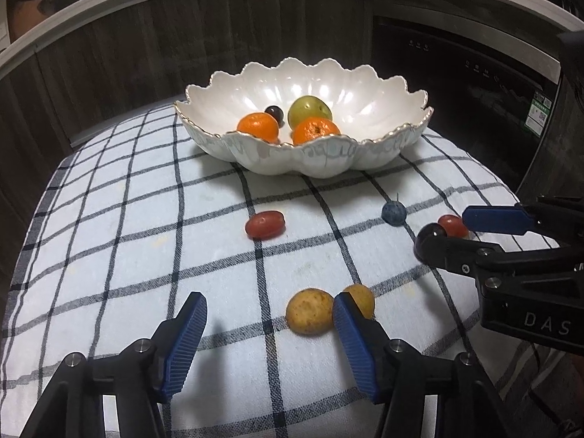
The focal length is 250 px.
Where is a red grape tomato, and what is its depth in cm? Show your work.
Position in the image: (265, 224)
Endpoints: (245, 230), (285, 220)
Span in pixels = sqrt((285 - 245)^2 + (230 - 220)^2) = 41 px
Real span: about 3.0 cm
Distance from the camera = focal length * real span / span in pixels = 250 * 3.0 / 41 = 18.3 cm
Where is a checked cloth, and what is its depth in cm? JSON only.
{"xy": [129, 240], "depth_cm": 19.3}
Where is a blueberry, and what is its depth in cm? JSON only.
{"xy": [393, 213], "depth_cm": 18.1}
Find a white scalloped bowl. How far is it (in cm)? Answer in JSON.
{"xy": [396, 141], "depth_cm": 16.7}
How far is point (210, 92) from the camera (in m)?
0.29
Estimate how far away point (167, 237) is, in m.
0.20
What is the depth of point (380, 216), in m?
0.19
